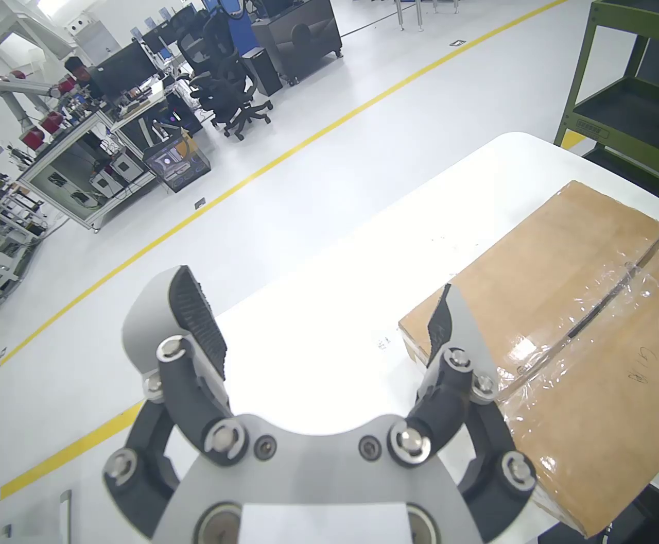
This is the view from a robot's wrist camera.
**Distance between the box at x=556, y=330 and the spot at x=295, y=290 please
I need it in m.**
Roughly 0.46 m.

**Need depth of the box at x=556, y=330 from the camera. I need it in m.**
Its depth is about 0.23 m.

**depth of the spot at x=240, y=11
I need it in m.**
It's 2.92 m away.

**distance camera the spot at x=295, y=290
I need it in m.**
I'd say 0.59 m.

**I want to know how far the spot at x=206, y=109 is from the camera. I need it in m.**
Close to 2.83 m.

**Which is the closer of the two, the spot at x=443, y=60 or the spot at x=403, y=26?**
Should be the spot at x=443, y=60.

